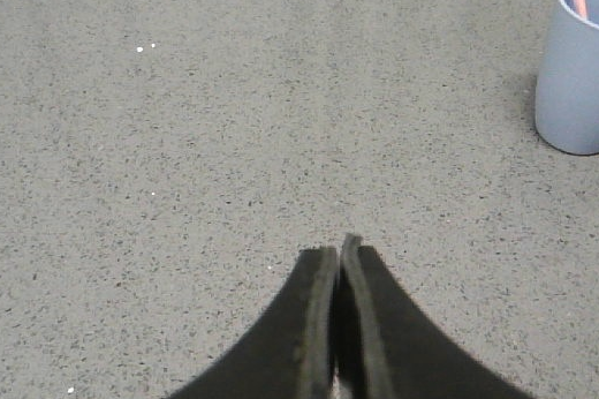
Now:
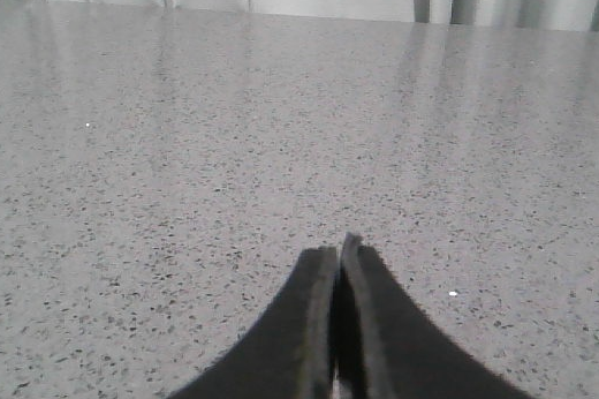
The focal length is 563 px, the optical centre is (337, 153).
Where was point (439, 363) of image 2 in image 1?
on the gripper
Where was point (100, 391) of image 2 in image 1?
out of view
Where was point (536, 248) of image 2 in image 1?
hidden
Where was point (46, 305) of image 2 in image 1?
out of view
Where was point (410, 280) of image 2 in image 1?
hidden
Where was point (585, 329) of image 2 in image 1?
hidden
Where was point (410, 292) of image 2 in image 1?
hidden
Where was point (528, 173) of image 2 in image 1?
[403, 195]
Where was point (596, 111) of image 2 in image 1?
[471, 80]
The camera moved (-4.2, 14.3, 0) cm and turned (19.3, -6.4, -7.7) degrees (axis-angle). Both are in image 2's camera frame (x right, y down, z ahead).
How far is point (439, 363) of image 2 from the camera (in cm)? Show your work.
In image 1: it moves with the camera, so can't triangulate
Depth by eye ≈ 7.3 cm
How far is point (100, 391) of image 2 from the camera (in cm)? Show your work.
In image 1: out of view, so can't triangulate
Depth by eye ≈ 17.8 cm
